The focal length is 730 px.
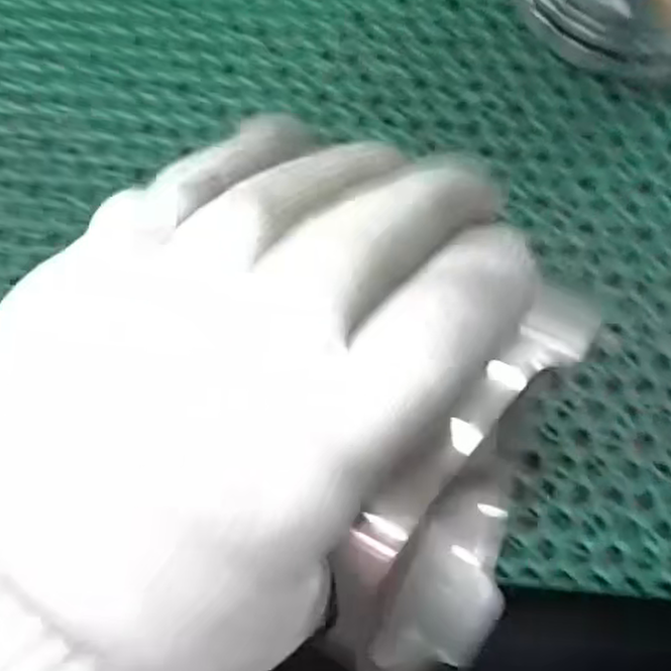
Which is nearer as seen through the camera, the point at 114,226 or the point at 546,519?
the point at 114,226

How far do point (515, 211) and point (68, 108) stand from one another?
7.69 inches

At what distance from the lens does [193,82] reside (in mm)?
324

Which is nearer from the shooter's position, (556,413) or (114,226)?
(114,226)

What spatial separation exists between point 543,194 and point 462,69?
0.067 metres

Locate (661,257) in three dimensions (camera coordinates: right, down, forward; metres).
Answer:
(0.130, -0.031, 0.281)

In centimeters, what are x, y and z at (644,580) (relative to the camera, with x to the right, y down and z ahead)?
(11.0, 8.7, 24.8)

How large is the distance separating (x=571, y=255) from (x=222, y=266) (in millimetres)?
187

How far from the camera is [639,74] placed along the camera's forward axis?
30.3cm

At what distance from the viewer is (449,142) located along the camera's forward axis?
303 mm

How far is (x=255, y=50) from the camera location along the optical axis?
12.81 inches

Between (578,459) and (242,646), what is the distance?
172mm

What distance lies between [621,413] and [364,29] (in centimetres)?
19.7

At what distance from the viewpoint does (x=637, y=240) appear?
28.3 centimetres

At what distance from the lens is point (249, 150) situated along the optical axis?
0.167 metres

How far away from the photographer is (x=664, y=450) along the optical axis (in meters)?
0.262

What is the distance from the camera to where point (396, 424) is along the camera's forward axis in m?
0.120

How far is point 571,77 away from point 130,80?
0.621 ft

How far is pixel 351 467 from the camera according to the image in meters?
0.120

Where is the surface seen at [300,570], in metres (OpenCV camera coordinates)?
(-0.005, 0.040, 0.126)
